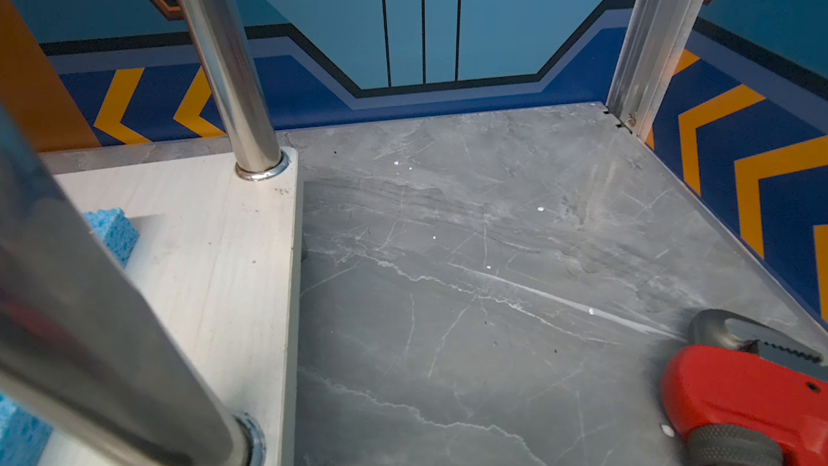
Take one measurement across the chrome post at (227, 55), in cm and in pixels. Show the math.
Real size ≈ 2.1 cm
Edges: (202, 65), (246, 49)
Size in the image = √((246 − 202)² + (65 − 49)²) = 47 px
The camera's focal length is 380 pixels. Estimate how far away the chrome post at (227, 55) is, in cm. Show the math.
Distance from the camera = focal length × real size / size in the image = 380 × 2.1 / 47 = 17.0 cm
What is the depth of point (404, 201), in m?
0.31
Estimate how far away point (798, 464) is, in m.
0.15
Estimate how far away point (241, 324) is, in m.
0.15
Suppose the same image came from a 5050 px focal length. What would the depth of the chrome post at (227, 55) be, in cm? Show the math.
Distance from the camera = focal length × real size / size in the image = 5050 × 2.1 / 47 = 225.6 cm
